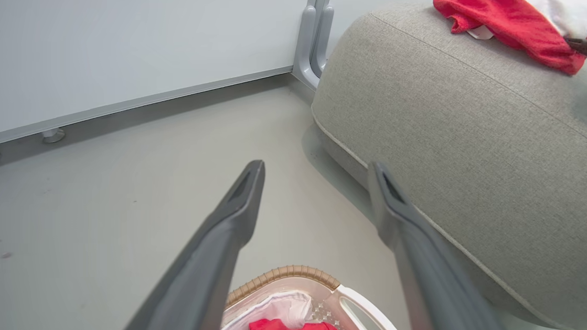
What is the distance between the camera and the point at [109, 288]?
36.0cm
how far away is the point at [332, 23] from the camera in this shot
68.9cm
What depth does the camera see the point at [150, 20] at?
41.9cm
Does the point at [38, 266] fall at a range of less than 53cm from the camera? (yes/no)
yes
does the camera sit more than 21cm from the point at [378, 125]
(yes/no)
yes
